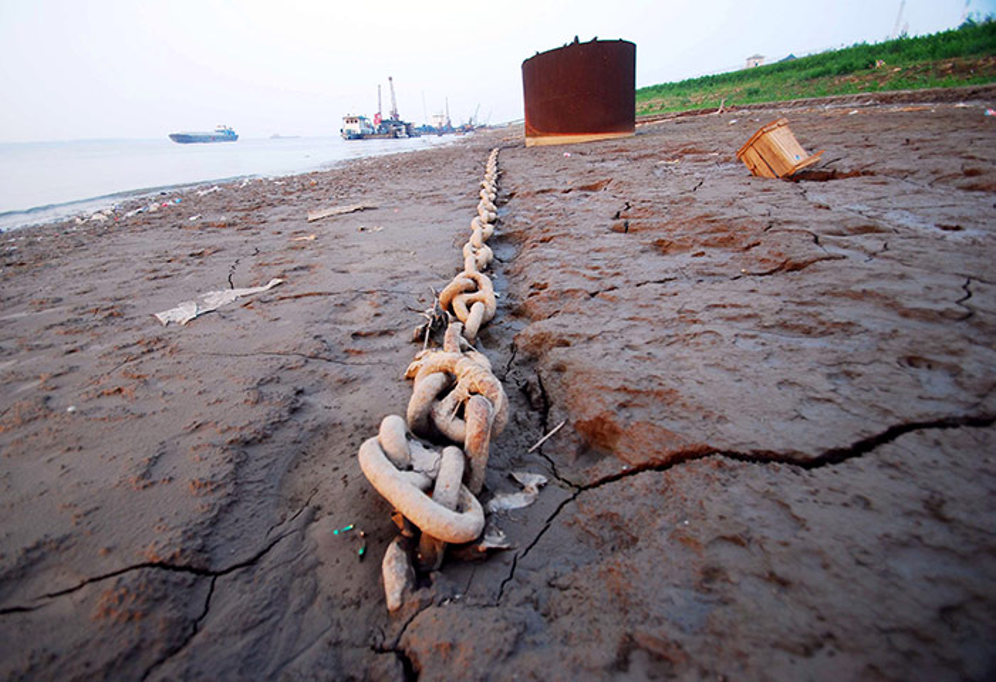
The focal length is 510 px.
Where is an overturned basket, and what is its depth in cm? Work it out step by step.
Location: (775, 152)
Edge pixels: (736, 152), (821, 154)
Apparent size = √((821 - 736)² + (154 - 152)²) = 85 px
True size ≈ 58.0 cm
Depth = focal length × true size / apparent size = 510 × 58.0 / 85 = 348.0 cm
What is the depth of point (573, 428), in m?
1.786
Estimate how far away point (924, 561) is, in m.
1.381
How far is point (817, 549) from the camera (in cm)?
142.2
